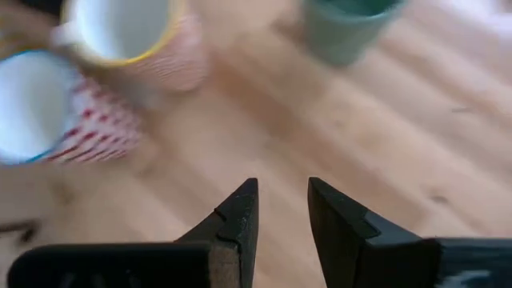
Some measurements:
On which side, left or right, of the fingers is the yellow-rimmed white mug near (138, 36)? Left.
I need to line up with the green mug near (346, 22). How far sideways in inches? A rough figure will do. Right 2 inches.
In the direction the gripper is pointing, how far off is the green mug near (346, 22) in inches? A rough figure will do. Around 4 inches.
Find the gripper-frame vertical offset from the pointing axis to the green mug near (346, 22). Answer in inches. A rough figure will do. Up 3 inches.
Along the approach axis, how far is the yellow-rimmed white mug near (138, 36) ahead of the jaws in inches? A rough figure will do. Around 5 inches.
